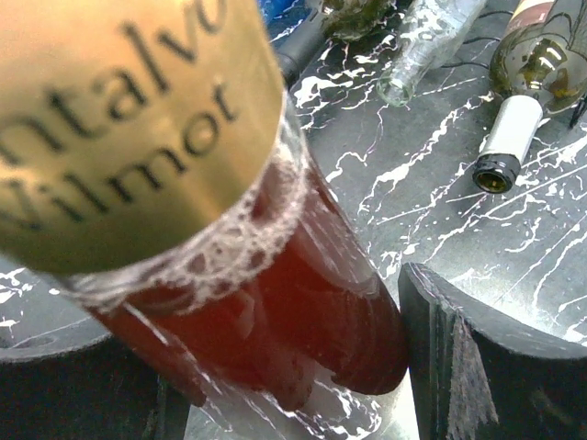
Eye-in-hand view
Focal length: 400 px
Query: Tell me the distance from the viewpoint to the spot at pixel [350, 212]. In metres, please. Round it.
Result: About 0.32 m.
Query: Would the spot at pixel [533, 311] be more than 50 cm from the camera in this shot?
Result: No.
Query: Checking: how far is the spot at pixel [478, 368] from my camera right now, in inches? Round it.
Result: About 3 in.
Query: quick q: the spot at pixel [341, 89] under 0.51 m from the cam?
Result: Yes.
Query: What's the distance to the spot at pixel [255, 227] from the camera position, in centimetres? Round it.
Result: About 6 cm.
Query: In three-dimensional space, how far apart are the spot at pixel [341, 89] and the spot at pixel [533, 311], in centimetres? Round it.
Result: About 25 cm.
